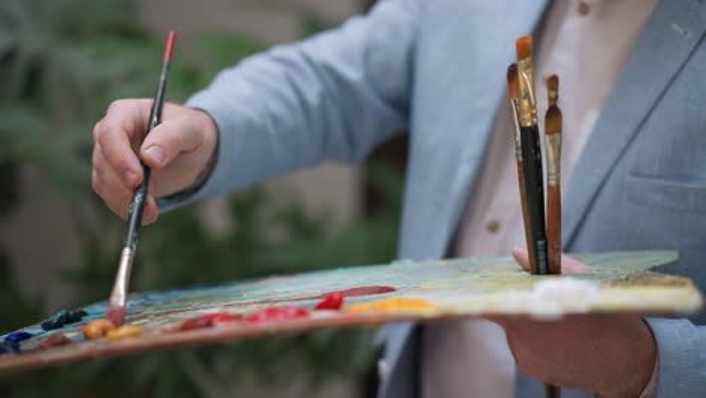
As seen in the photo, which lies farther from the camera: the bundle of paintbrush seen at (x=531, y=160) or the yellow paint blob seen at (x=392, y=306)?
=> the bundle of paintbrush
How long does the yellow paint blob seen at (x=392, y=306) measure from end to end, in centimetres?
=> 6.2 centimeters
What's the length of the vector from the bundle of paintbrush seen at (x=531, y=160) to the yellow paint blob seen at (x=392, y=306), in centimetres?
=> 20.5 centimeters
